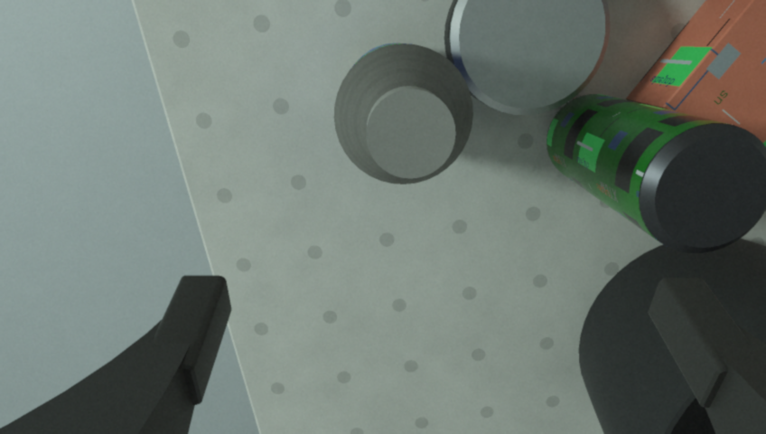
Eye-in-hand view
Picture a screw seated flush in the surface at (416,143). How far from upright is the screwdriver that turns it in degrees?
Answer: 0
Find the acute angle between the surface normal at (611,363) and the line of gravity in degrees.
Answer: 85
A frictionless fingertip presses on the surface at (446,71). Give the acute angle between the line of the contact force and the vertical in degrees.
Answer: 63
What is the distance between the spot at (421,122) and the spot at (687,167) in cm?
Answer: 10.8
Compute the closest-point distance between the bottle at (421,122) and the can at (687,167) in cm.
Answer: 6.7
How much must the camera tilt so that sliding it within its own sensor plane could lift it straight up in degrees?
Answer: 73
